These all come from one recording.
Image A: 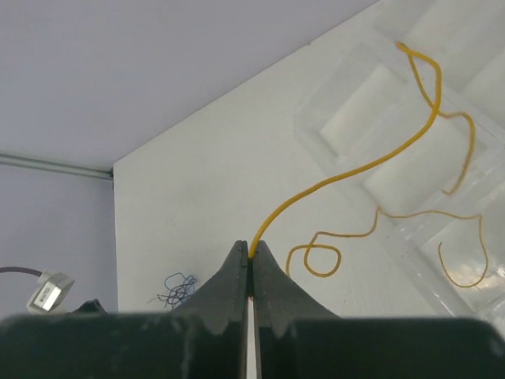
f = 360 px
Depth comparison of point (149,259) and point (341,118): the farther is point (149,259).
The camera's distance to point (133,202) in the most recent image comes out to 95.8 centimetres.
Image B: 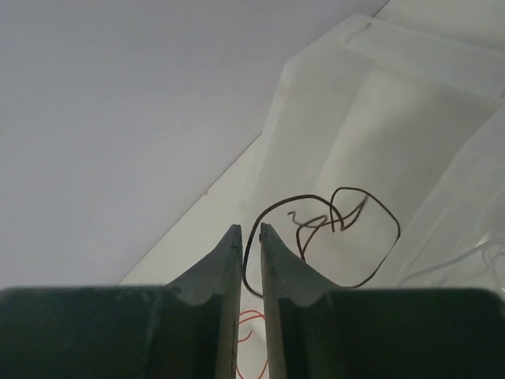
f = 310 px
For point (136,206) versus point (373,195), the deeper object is point (136,206).
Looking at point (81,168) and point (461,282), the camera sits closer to point (461,282).
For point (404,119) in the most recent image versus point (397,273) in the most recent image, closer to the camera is point (397,273) in the most recent image.
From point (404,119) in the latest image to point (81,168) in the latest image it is 24.4 centimetres.
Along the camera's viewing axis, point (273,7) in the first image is 54.7 centimetres out.
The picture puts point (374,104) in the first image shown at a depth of 53.5 centimetres.
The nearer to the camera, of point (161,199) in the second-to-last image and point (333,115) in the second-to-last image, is point (333,115) in the second-to-last image.
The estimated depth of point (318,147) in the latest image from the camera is 24.0 centimetres.
